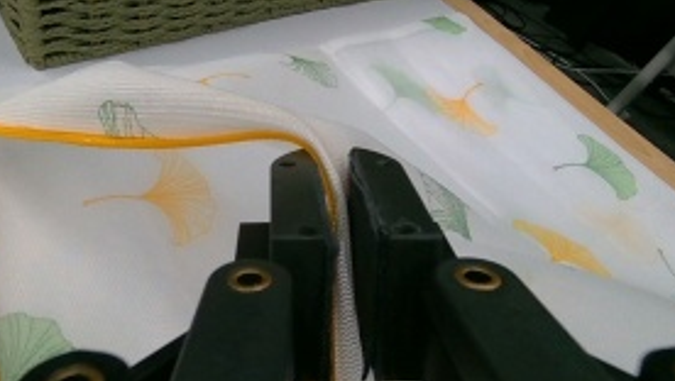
1. Depth ordering question: the spot at pixel (x=453, y=111) in front of the spot at pixel (x=453, y=299) relative to the camera? Return a boolean.
False
2. distance from camera to the spot at pixel (x=284, y=74), in centimeters? Roughly is fine. Write numbers in words.
Thirty-four centimetres
3. I'm trying to figure out if the spot at pixel (x=673, y=128) or the spot at pixel (x=216, y=250) is closer to the camera. Which?
The spot at pixel (x=216, y=250)
